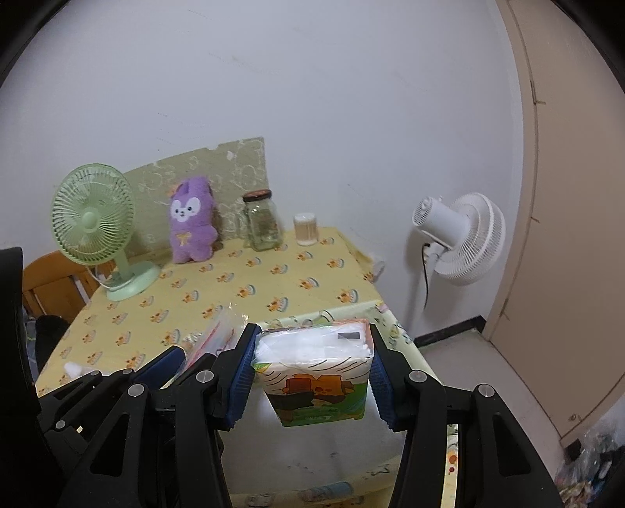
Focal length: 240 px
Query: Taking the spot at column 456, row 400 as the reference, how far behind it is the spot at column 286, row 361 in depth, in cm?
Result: Close to 3.1 centimeters.
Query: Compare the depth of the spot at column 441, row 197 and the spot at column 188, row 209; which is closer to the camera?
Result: The spot at column 188, row 209 is closest.
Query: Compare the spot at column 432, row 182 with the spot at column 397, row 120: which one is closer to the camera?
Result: It looks like the spot at column 397, row 120 is nearer.
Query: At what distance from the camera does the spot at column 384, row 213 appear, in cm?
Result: Depth: 73.2 centimeters.
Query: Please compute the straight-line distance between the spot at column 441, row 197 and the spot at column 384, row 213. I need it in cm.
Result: Best guess: 23.3 centimeters.
